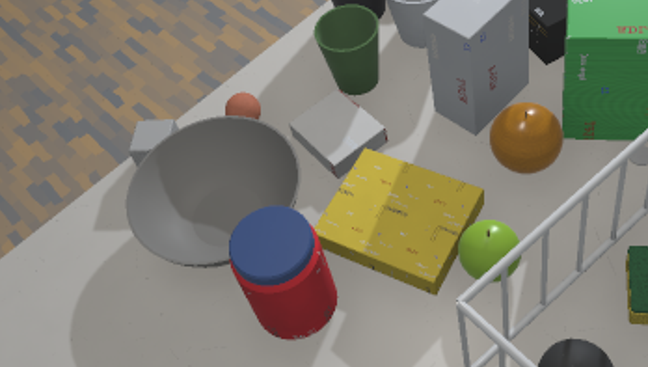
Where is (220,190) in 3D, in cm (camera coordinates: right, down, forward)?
(-11.8, 0.8, 98.6)

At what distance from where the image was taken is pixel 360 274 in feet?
2.94

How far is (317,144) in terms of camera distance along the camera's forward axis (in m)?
0.97

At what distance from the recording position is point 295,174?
3.030 feet

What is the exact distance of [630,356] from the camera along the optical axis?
2.611 ft

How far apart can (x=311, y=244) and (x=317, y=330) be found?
0.386 feet

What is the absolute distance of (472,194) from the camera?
892 mm

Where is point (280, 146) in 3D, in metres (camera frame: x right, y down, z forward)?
(-0.048, -0.041, 0.950)

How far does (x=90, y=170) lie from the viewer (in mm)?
2121

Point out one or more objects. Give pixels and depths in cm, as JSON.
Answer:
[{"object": "box", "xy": [399, 220], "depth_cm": 89.0}]

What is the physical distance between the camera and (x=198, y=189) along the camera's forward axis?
0.99m

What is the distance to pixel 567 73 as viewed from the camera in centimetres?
85.7
